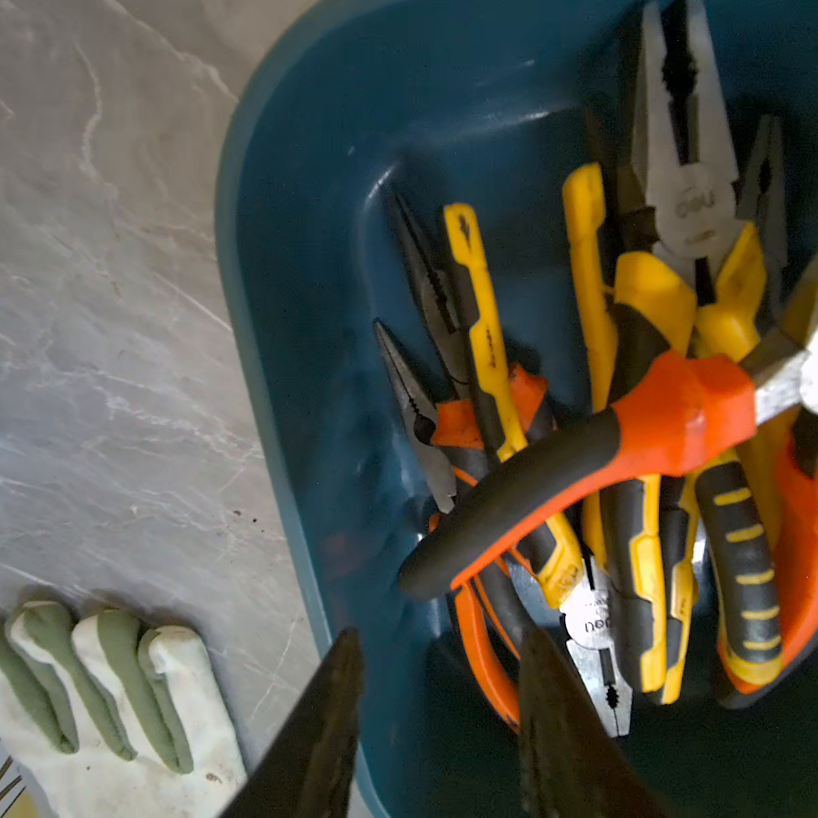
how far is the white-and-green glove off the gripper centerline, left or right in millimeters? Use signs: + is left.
171
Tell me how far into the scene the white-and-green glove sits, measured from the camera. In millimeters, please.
239
